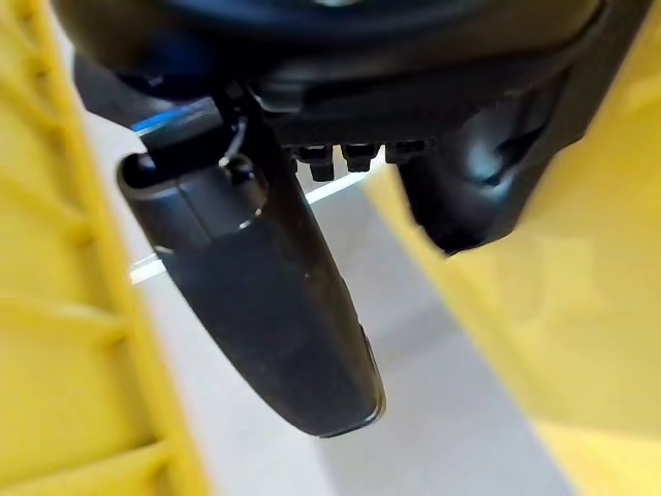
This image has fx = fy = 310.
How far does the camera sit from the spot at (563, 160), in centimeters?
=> 18.1 cm
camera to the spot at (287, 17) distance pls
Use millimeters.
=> 41 mm
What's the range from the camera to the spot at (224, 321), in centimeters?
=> 6.1 cm
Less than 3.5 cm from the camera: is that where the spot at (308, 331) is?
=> no
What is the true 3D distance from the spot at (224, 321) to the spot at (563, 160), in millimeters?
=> 209 mm
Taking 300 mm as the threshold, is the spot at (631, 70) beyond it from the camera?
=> no
